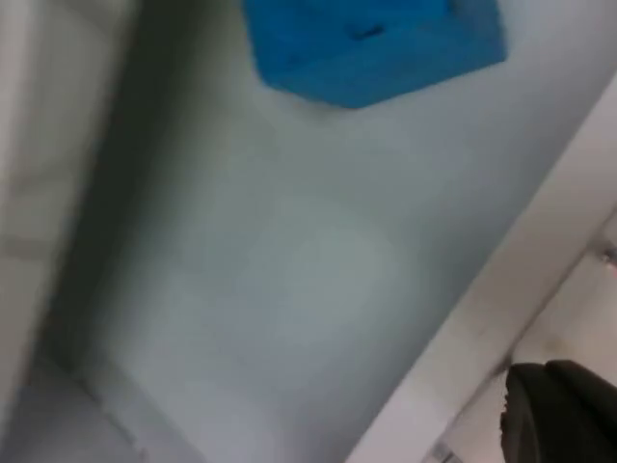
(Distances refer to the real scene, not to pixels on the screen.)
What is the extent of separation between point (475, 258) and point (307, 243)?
0.207 ft

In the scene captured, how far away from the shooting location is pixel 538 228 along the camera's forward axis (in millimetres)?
109

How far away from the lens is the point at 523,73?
17.6 centimetres

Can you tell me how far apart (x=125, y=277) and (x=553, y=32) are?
7.80 inches

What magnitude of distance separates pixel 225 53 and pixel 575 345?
6.35 inches

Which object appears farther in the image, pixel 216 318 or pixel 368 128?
pixel 216 318

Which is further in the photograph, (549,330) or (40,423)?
(40,423)

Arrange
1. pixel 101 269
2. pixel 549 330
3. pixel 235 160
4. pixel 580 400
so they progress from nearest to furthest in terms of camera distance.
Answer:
1. pixel 580 400
2. pixel 549 330
3. pixel 235 160
4. pixel 101 269

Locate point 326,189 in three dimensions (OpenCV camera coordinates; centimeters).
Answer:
(0.5, -1.9, 21.3)

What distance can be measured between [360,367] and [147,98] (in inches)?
5.72

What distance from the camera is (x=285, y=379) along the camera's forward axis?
0.743 ft

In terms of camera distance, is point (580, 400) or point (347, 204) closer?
point (580, 400)

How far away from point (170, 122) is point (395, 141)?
103 mm

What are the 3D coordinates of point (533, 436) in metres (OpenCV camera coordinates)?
(0.036, 0.032, 0.097)

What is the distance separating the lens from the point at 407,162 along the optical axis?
7.74 inches

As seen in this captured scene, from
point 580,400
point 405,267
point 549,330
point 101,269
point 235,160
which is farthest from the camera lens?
point 101,269

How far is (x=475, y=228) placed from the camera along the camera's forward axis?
0.610 feet

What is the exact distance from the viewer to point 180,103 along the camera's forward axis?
0.245 m

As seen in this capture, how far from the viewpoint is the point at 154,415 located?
0.863 ft

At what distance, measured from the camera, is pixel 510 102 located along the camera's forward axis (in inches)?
6.99

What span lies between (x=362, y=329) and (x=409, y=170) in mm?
58

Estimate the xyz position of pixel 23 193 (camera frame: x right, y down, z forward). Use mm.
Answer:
(-73, -12, 152)

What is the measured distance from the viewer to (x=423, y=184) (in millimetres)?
195
